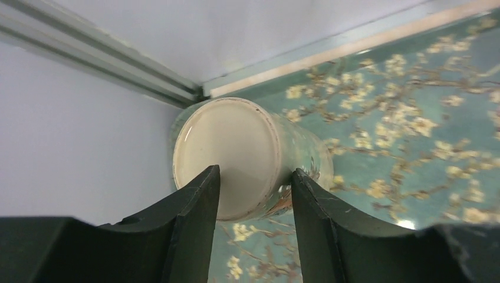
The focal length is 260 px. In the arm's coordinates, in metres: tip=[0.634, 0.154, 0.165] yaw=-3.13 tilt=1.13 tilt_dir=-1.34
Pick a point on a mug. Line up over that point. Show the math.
Mug: pixel (234, 135)
Where the gripper would land: (254, 174)
Offset right in the image ≈ -0.004 m
Offset up in the image ≈ 0.020 m
Image right, in the arm's axes = (cos(yaw), sin(yaw)) = (cos(-3.13), sin(-3.13)) = (-1.000, -0.012)
Image up, in the arm's axes = (-sin(yaw), cos(yaw)) = (0.012, -1.000)
Move = offset right * image right + offset up * image up = -0.004 * (-1.000, -0.012) + 0.020 * (0.012, -1.000) = (0.004, -0.020) m
Target = tip + move = (0.634, 0.154) + (0.004, -0.020) = (0.638, 0.134) m
Distance to move = sqrt(0.004^2 + (-0.020)^2) = 0.02040 m
Already lined up (within 0.02 m)? 0.02040 >= 0.02, so no
